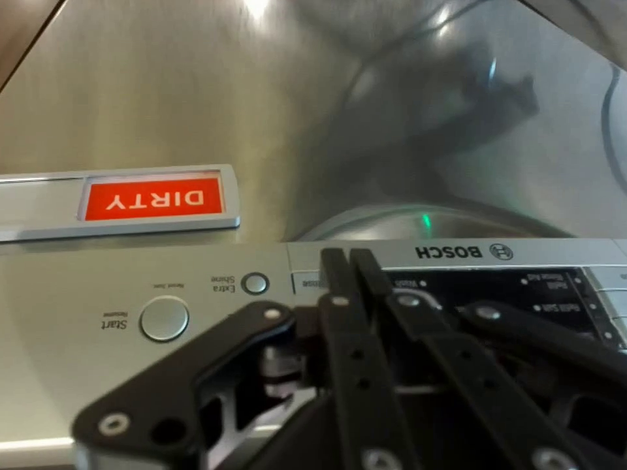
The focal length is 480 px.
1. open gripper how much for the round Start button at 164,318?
2.1 centimeters
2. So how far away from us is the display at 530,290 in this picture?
23.1 centimeters
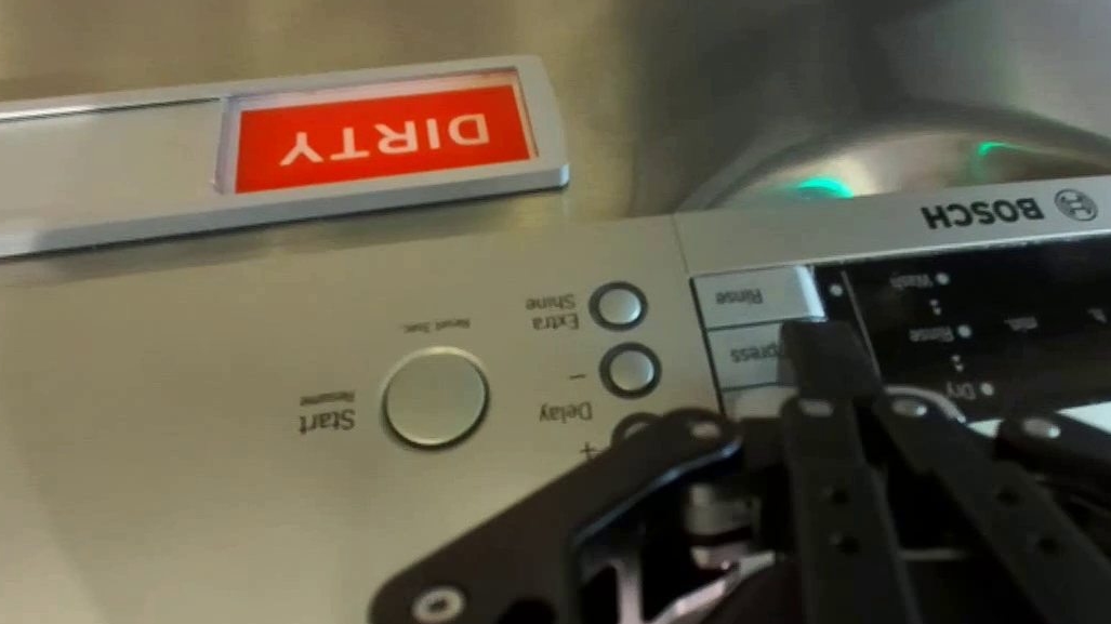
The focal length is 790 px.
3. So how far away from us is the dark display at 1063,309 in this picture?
19.5 centimeters
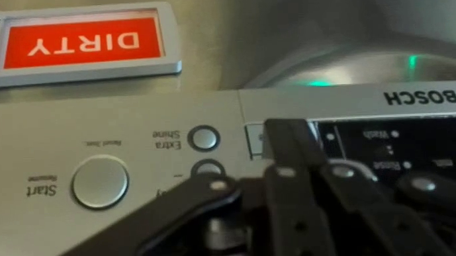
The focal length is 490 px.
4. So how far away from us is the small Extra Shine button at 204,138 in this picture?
19.3 centimeters
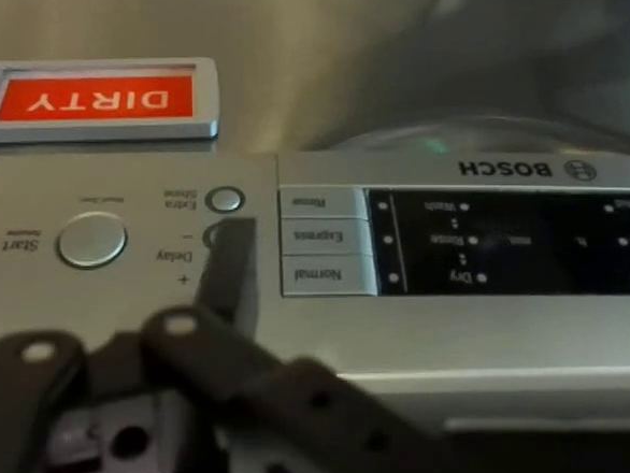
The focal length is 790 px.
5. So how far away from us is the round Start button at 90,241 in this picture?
24.3 centimeters
